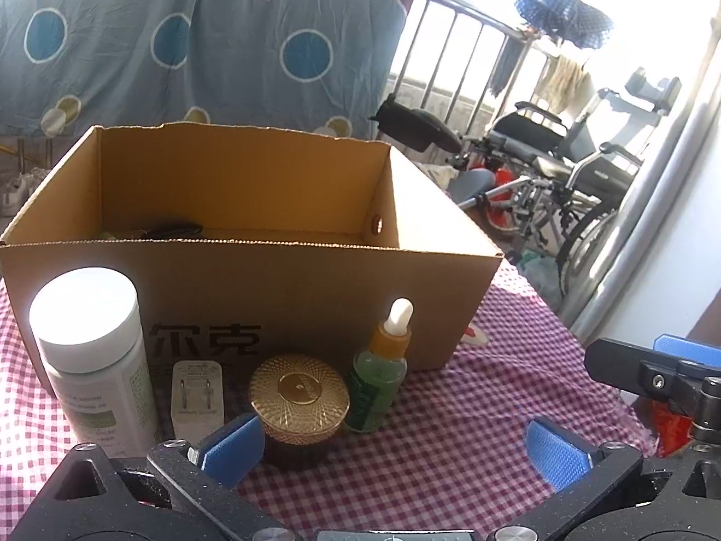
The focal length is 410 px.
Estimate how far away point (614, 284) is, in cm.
108.5
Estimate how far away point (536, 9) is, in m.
1.105
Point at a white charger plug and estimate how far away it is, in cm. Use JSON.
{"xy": [198, 392], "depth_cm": 18.1}
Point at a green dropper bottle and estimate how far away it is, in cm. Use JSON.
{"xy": [380, 370], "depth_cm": 22.1}
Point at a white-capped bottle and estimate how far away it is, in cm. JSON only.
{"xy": [93, 356], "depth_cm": 12.0}
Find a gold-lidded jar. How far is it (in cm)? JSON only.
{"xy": [299, 400], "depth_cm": 20.2}
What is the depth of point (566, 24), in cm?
108.5
